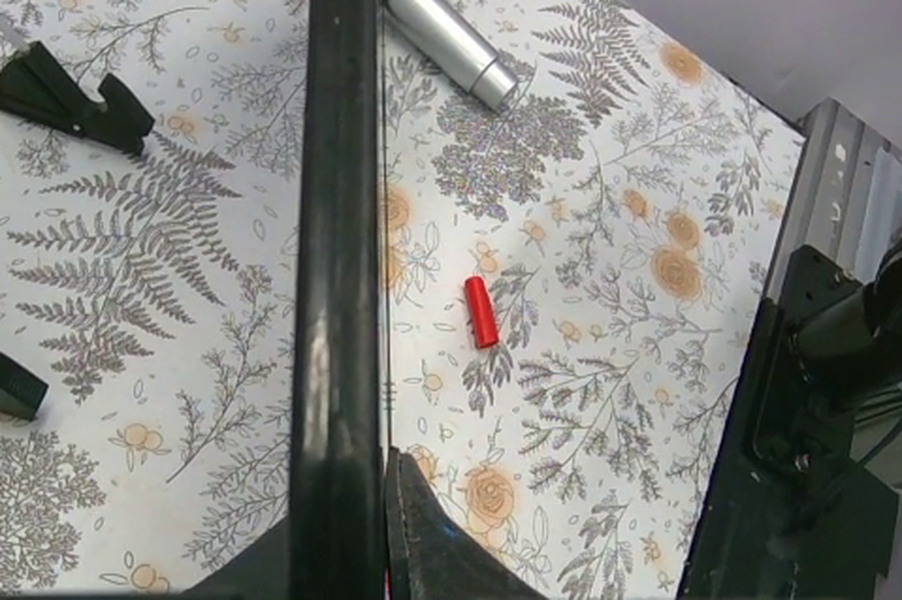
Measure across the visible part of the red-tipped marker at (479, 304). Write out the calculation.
Actual size ≈ 4.1 cm
Endpoints: (473, 276), (489, 346)
Size in pixels = sqrt((489 - 473)^2 + (346 - 276)^2) = 72 px
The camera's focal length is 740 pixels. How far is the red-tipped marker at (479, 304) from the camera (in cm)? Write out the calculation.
Distance from the camera = focal length * actual size / size in pixels = 740 * 4.1 / 72 = 42.1 cm
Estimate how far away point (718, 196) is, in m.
0.534
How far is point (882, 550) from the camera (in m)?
0.448
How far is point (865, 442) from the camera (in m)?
0.484
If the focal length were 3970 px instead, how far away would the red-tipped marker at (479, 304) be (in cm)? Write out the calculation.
Distance from the camera = focal length * actual size / size in pixels = 3970 * 4.1 / 72 = 226.1 cm
